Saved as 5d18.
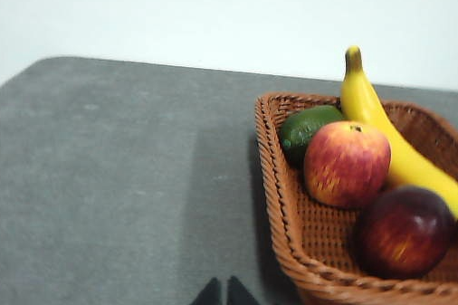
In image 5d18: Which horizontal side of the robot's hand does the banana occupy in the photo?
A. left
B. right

B

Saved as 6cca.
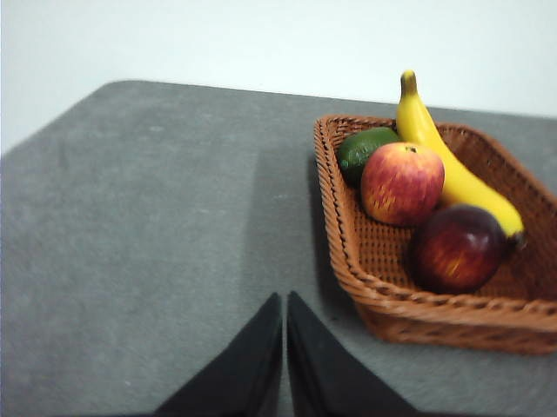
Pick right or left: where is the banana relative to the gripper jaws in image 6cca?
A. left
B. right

B

